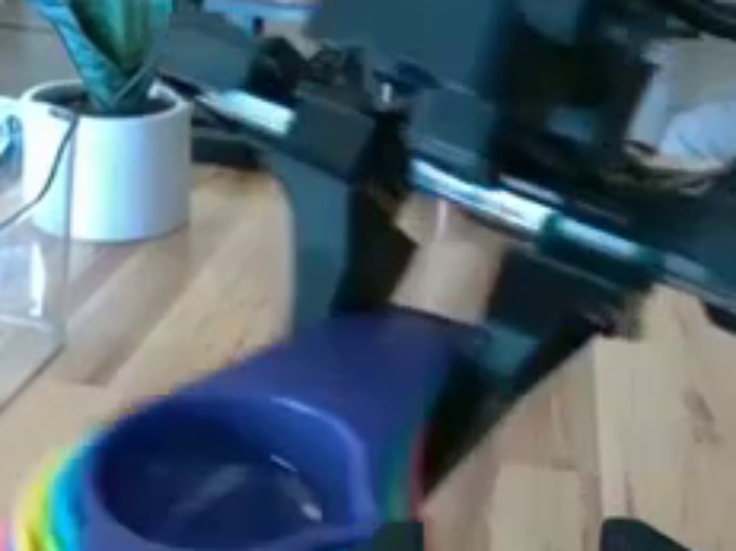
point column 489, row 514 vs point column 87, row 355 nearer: point column 489, row 514
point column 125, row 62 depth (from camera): 61.1 centimetres
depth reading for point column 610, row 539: 10.0 centimetres
